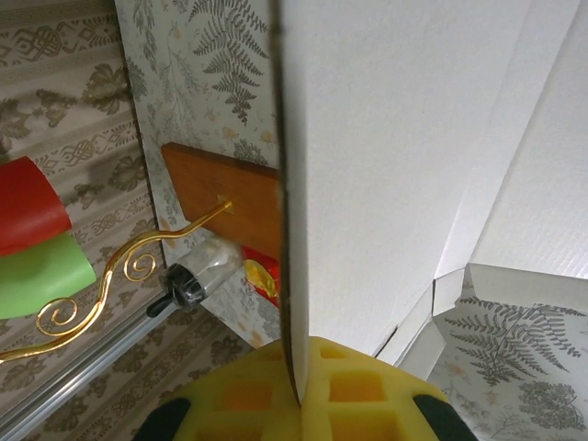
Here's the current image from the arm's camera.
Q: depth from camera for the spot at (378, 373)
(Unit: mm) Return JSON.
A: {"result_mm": 71}
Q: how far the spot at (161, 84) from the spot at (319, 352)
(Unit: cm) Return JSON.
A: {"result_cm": 43.1}
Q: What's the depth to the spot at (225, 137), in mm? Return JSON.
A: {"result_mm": 408}
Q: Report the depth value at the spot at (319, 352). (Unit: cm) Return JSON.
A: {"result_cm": 8.2}
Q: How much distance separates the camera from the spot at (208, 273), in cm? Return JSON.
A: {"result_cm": 47.3}
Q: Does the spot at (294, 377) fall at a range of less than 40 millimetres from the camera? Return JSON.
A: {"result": false}
